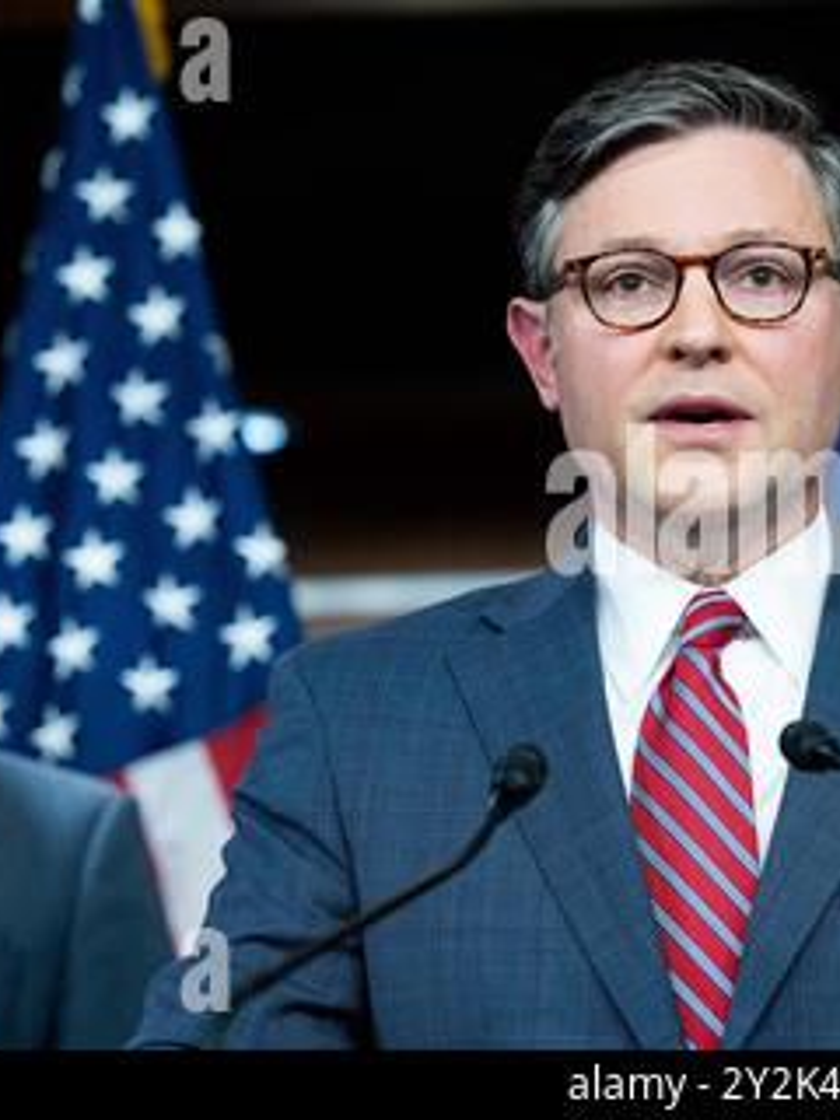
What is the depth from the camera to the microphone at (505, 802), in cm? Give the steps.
Edge pixels: (214, 1046), (546, 756)
Actual span across the line of sight ≈ 27.7 cm
Span in the image = √((546 - 214)² + (1046 - 756)²) = 441 px
Focal length ≈ 2650 px
Depth = focal length × actual span / span in the image = 2650 × 27.7 / 441 = 166.5 cm
